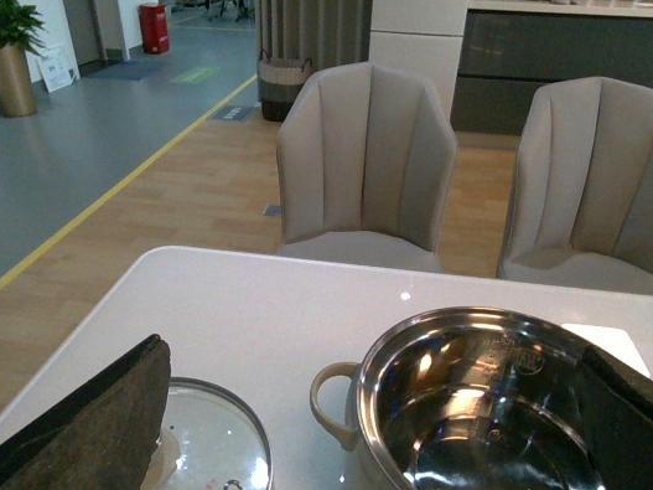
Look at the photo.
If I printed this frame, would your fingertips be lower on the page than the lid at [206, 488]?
no

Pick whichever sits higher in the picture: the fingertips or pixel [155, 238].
pixel [155, 238]

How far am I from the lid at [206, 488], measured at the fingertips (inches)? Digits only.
15.5

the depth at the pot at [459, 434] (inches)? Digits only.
18.0

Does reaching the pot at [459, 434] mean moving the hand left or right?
right

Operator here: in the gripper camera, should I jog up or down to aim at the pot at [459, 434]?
down

